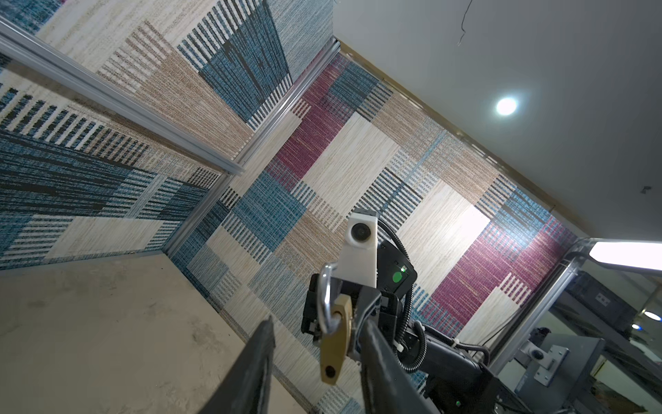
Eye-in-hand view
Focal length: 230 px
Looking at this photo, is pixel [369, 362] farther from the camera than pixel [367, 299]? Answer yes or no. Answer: No
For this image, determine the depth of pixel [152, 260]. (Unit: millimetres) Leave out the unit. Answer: 734
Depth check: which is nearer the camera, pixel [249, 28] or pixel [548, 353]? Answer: pixel [249, 28]
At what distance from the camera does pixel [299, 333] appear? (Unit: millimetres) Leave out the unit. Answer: 787
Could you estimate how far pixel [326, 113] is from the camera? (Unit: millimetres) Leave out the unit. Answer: 840
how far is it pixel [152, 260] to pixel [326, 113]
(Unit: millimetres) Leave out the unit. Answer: 735
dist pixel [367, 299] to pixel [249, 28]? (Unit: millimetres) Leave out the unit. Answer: 586
